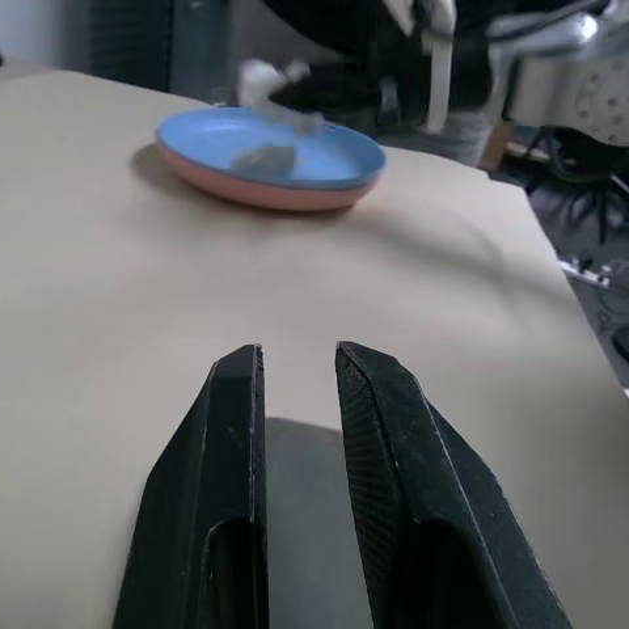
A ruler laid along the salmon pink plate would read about seven inches.
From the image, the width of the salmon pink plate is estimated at three inches.
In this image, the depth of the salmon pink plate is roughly fourteen inches.
